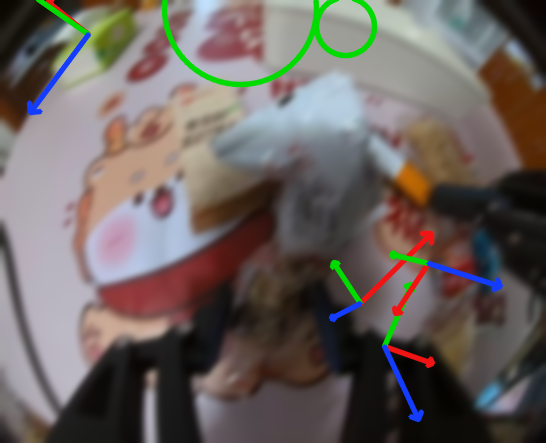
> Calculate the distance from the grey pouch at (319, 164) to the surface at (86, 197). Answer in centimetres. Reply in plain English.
It's about 18.7 cm.
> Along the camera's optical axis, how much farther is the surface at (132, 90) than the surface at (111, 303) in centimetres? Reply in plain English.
The surface at (132, 90) is 5.2 cm farther back.
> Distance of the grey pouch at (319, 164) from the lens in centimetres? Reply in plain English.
Roughly 9.3 cm from the viewpoint.
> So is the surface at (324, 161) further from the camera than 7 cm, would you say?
Yes
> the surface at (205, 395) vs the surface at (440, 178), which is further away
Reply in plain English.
The surface at (440, 178) is further away.
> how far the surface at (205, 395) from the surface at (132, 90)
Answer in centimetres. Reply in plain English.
About 29.7 cm.
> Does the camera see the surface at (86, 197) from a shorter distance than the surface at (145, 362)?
No
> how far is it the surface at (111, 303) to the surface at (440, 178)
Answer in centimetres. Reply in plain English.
Around 29.1 cm, point to point.
